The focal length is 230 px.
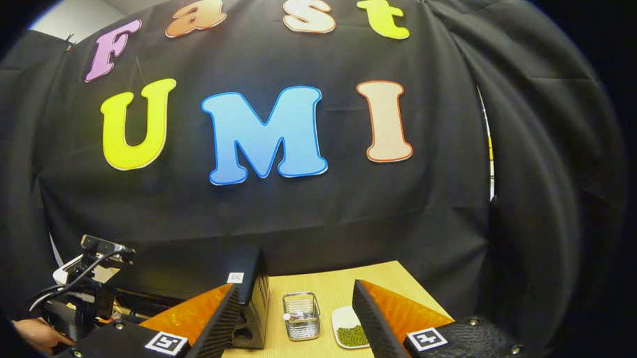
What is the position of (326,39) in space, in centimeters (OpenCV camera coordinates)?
(4.5, -52.1, 60.0)

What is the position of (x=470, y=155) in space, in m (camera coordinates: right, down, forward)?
(0.539, -0.103, 0.652)

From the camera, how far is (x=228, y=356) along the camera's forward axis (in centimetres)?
28.7

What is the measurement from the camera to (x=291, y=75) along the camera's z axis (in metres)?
0.592

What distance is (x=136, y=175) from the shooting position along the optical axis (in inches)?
20.55

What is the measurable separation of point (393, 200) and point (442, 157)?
244mm

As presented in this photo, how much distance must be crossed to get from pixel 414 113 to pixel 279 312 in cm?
77.2

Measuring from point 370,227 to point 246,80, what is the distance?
2.041 ft

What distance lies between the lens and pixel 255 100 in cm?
58.0

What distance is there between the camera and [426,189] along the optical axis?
27.11 inches

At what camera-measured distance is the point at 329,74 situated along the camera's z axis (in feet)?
2.005

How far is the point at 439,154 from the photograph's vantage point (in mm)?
674

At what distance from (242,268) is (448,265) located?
2.245 feet

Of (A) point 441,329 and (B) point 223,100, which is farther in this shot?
(B) point 223,100

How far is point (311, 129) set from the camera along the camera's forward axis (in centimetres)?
61.5

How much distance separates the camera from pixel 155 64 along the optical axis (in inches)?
19.58

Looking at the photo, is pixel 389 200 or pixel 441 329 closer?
pixel 441 329

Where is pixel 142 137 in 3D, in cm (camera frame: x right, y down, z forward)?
(-53.1, -15.9, 51.7)

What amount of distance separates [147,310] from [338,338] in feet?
1.323

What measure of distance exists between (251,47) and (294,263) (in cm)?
77.7

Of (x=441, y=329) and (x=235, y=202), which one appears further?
(x=235, y=202)
